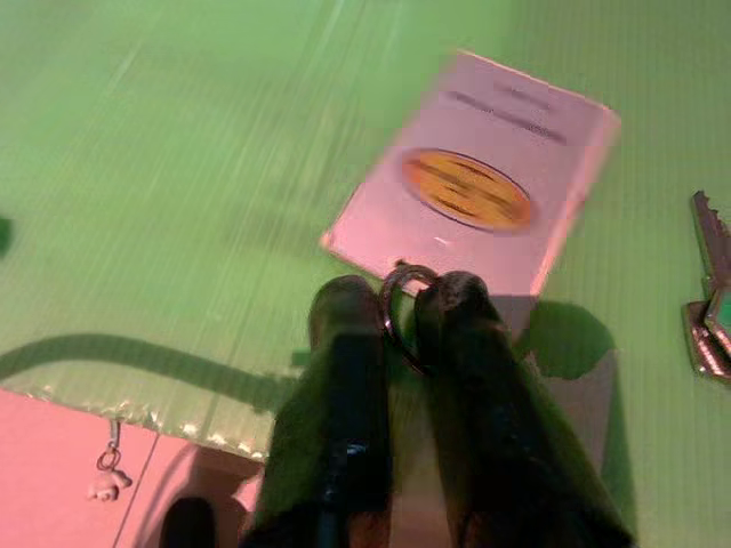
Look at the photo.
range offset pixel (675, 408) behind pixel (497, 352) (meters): 0.037
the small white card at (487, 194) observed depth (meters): 0.130
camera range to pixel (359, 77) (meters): 0.149
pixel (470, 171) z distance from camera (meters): 0.135
